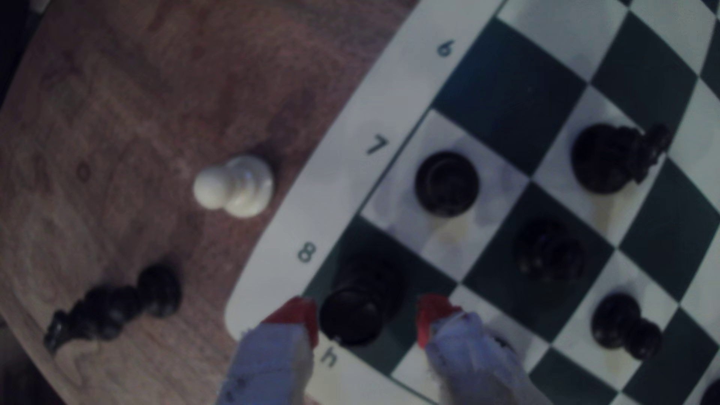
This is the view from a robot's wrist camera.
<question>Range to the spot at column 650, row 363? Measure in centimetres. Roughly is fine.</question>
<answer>approximately 13 centimetres</answer>
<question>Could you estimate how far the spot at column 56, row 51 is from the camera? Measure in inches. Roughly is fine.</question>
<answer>approximately 6 inches</answer>
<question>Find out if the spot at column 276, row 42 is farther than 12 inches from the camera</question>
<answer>no</answer>
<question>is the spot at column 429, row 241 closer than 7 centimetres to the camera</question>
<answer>no</answer>
